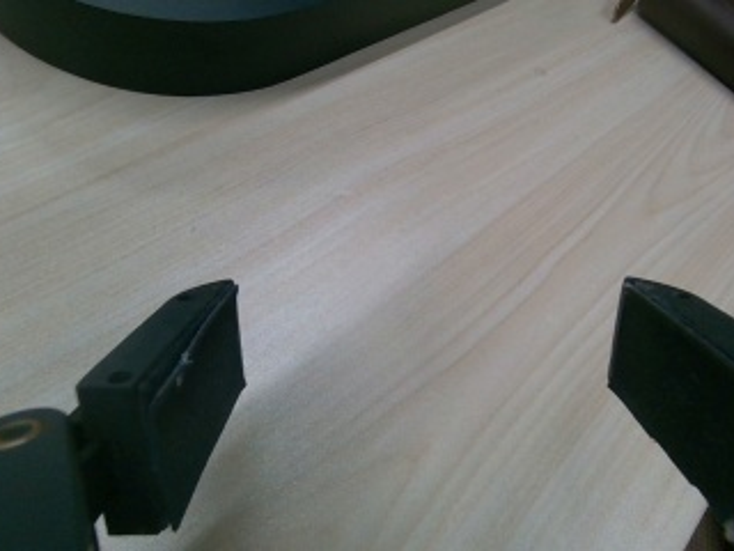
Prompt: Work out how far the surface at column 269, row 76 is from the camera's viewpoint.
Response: Maybe 7.1 inches.

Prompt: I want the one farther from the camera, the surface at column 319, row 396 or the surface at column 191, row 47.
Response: The surface at column 191, row 47 is deeper.

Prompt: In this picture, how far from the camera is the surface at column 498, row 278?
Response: Close to 6.5 inches.

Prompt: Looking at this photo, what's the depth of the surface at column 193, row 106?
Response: I'd say 6.8 inches.

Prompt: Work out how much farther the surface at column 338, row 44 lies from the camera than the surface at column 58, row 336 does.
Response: The surface at column 338, row 44 is farther by 2.6 inches.

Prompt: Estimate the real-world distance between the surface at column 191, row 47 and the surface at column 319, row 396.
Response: That's roughly 4.5 inches.

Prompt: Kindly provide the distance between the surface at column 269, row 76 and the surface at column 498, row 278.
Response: Estimated: 4.3 inches.

